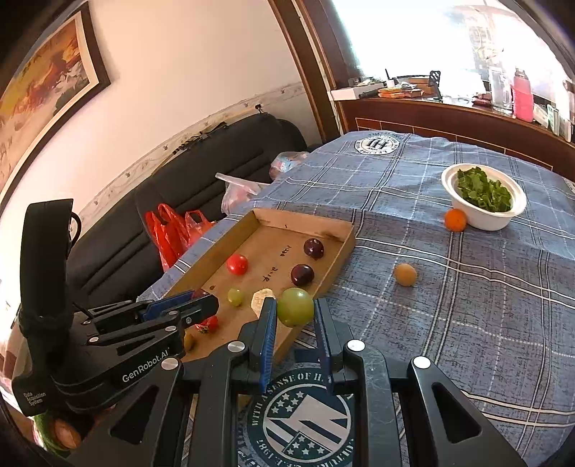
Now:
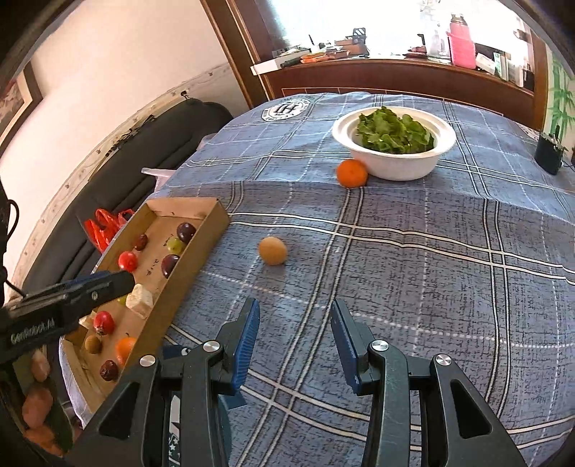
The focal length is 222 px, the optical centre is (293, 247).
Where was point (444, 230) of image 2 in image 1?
[515, 271]
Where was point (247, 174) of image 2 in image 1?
[360, 203]
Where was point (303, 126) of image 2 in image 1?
[399, 166]
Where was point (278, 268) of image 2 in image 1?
[408, 288]
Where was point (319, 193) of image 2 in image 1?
[429, 232]
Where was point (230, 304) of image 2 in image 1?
[370, 315]
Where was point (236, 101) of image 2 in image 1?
[306, 121]
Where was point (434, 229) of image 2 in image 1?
[509, 269]
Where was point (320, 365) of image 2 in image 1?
[445, 360]
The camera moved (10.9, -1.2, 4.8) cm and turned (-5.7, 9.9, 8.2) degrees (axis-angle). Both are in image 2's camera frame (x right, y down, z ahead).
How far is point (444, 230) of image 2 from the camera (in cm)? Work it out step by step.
Same point in image 1: (515, 271)
Lens distortion: too large to triangulate
Depth ~ 17.3 cm
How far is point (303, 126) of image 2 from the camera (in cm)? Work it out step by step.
Same point in image 1: (399, 166)
Lens distortion: too large to triangulate
Depth ~ 39.0 cm
